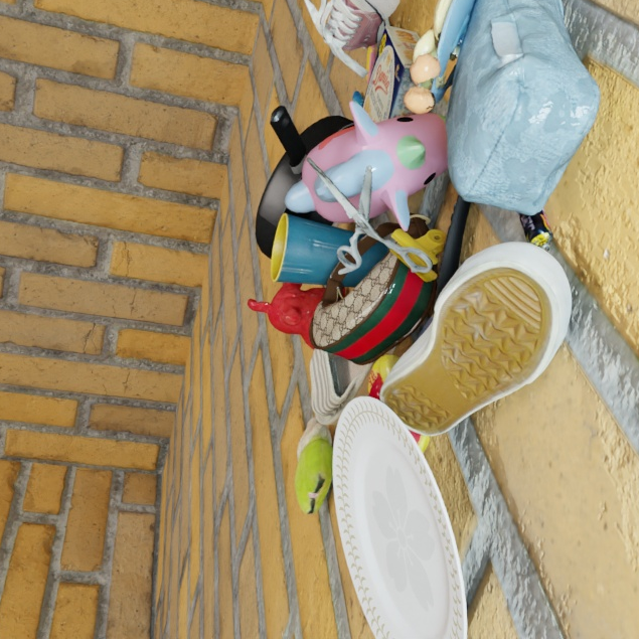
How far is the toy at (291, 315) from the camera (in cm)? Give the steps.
Opposite edges: (247, 303), (321, 303)
Actual size across the view ≈ 9.5 cm
Apparent size = 321 - 247 = 74 px
Focal length ≈ 920 px
Depth = focal length × actual size / apparent size = 920 × 9.5 / 74 = 118.1 cm
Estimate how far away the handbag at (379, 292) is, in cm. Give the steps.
Opposite edges: (444, 232), (326, 351)
Actual size across the view ≈ 16.7 cm
Apparent size = √((444 - 326)² + (351 - 232)²) = 168 px
Depth = focal length × actual size / apparent size = 920 × 16.7 / 168 = 91.5 cm
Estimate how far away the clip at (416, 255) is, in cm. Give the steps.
Opposite edges: (385, 244), (444, 244)
Actual size across the view ≈ 5.3 cm
Apparent size = 444 - 385 = 59 px
Depth = focal length × actual size / apparent size = 920 × 5.3 / 59 = 82.6 cm
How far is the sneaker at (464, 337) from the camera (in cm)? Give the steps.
Opposite edges: (543, 248), (419, 434)
Actual size across the view ≈ 16.3 cm
Apparent size = √((543 - 419)² + (434 - 248)²) = 224 px
Depth = focal length × actual size / apparent size = 920 × 16.3 / 224 = 66.9 cm
